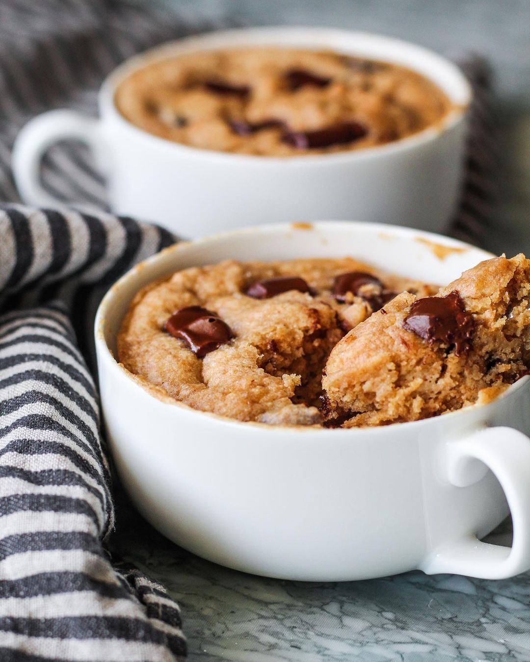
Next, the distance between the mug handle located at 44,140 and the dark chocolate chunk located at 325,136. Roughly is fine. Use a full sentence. The segment joining the mug handle located at 44,140 and the dark chocolate chunk located at 325,136 has a length of 3 inches.
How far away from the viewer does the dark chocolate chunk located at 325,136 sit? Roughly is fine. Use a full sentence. The depth of the dark chocolate chunk located at 325,136 is 15 inches.
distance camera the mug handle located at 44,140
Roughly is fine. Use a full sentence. The mug handle located at 44,140 sits 16 inches from the camera.
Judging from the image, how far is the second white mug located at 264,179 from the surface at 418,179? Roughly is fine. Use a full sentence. From the second white mug located at 264,179 to the surface at 418,179 it is 2 inches.
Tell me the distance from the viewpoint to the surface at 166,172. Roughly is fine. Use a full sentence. The depth at the surface at 166,172 is 15 inches.
